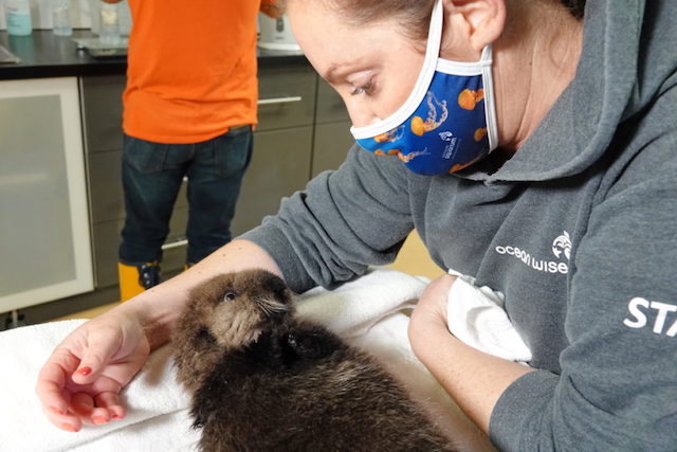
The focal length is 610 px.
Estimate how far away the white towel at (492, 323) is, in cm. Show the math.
Endpoints: (446, 305), (531, 352)
Physical size ≈ 17.1 cm
Size in the image = √((531 − 446)² + (352 − 305)²) = 97 px
Distance from the camera = focal length × physical size / size in the image = 610 × 17.1 / 97 = 107.5 cm
